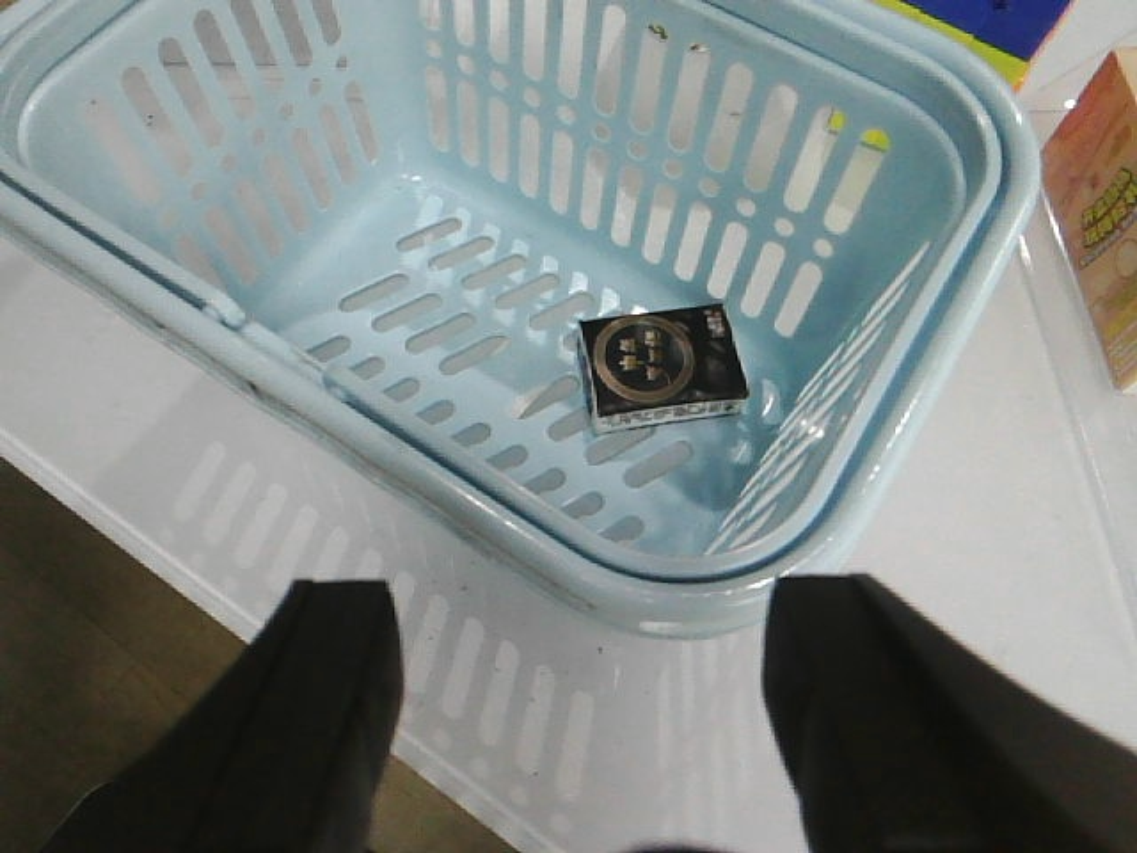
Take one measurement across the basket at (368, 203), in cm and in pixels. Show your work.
True span ≈ 23.8 cm
Edges: (139, 317), (974, 317)
Span in pixels = 974 - 139 = 835 px
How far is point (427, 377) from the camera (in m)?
0.437
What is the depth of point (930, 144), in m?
0.306
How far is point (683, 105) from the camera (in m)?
0.362
